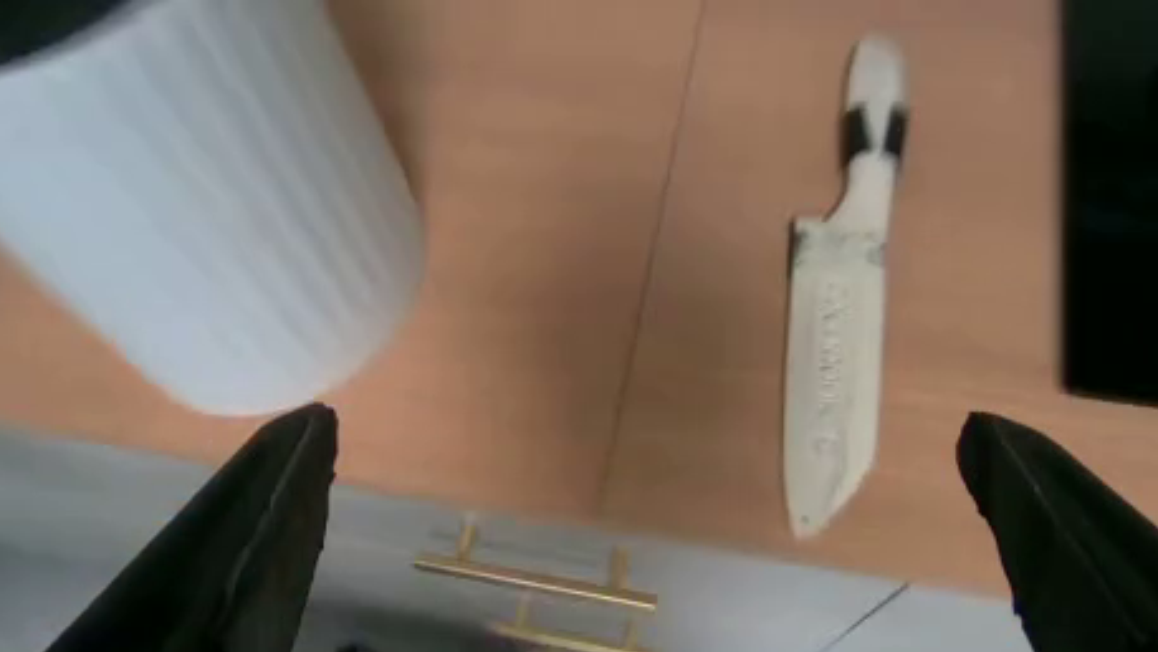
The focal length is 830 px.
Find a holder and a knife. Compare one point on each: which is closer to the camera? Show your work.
Holder: pixel (168, 216), depth ≈ 26.2 cm
Knife: pixel (835, 342), depth ≈ 36.2 cm
Compare the depths: 26.2 < 36.2
Answer: holder
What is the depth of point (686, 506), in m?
0.351
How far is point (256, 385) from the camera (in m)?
0.359
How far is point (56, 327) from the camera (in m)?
0.407
